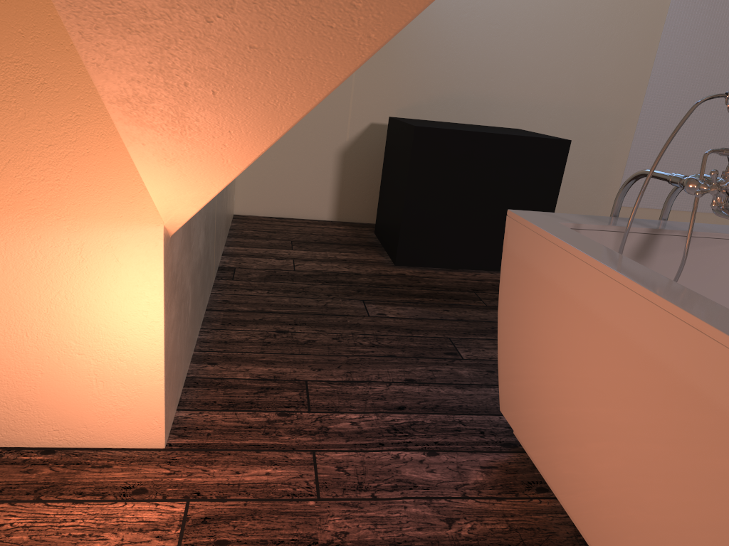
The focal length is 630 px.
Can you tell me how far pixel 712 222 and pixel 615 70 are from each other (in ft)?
4.89

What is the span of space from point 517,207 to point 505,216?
83mm

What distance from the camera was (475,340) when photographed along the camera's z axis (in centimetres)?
259

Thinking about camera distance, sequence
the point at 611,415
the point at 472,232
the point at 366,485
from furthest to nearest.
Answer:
1. the point at 472,232
2. the point at 366,485
3. the point at 611,415

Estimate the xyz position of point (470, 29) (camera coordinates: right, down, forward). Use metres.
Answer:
(0.71, -1.80, 4.22)

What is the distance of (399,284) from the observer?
3221mm

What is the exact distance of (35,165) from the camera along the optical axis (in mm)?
1337

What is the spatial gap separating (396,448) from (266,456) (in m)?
0.36

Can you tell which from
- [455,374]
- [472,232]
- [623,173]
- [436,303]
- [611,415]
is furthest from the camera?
[623,173]

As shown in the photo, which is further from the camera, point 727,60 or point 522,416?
point 727,60

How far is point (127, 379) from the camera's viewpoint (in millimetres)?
1561

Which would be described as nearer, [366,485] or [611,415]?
[611,415]

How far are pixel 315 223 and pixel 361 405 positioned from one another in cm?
260

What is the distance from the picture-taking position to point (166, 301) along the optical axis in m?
1.53

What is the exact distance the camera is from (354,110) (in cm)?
430

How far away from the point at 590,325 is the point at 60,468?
4.20 feet

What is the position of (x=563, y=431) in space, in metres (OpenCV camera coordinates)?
(0.45, 0.30, 1.42)

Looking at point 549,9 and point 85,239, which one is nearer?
point 85,239

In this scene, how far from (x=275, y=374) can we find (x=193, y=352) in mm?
323

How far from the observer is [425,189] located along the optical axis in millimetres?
3413

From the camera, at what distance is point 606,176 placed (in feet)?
15.4

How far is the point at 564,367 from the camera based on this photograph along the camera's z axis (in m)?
1.40

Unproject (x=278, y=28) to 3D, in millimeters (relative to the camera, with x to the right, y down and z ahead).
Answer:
(-92, -290, 679)
